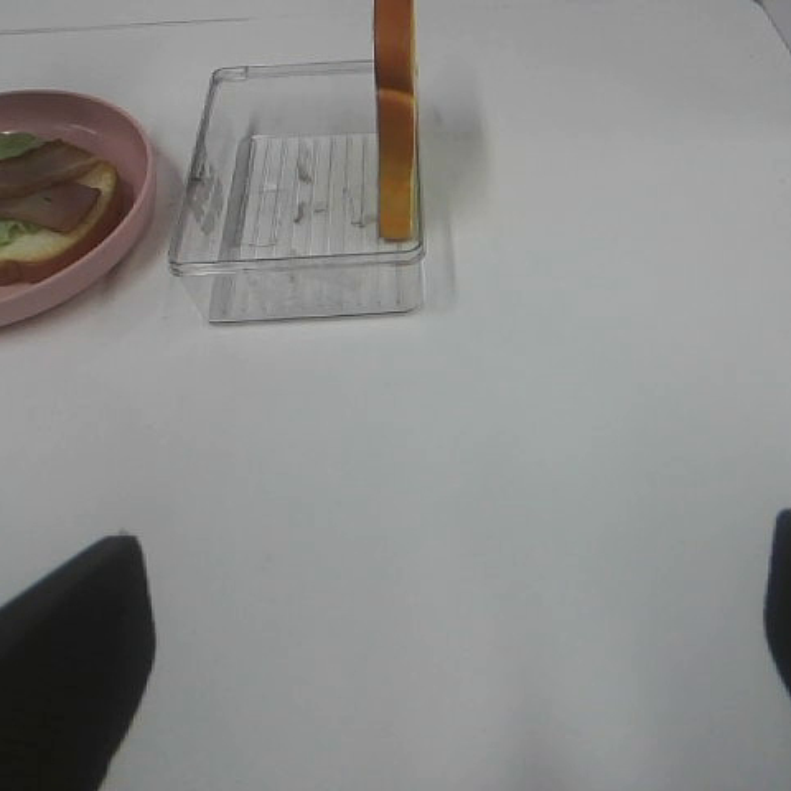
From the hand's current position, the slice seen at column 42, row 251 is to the left.
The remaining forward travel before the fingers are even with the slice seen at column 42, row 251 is 14 inches.
